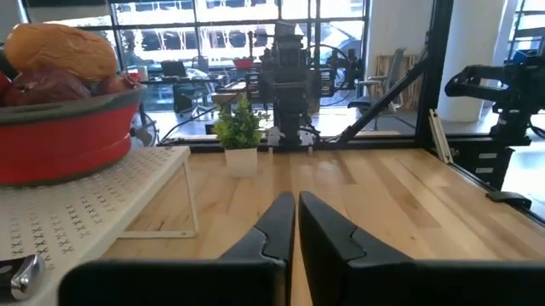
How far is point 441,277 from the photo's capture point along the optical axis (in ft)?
0.114

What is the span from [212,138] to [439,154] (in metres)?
0.619

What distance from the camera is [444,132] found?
0.691m

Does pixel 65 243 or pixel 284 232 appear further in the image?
pixel 65 243

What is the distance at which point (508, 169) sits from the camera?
758mm

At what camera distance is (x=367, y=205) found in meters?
0.480

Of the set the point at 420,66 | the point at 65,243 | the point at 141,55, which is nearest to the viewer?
the point at 65,243

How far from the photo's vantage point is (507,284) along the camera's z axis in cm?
3.5

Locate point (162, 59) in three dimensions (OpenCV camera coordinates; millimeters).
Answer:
(-1594, -1366, 3901)

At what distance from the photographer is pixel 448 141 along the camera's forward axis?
2.449 ft

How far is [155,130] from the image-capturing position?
3.277m

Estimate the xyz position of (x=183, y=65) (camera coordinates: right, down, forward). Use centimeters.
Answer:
(-128.5, -128.7, 388.8)

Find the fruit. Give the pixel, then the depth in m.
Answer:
(59, 51), 0.257 m

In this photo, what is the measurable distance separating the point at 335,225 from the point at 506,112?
0.915 m

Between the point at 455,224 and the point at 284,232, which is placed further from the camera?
the point at 455,224

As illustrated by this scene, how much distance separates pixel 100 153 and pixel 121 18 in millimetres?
4504

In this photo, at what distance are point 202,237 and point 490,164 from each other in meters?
0.783

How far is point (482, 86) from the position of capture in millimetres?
830
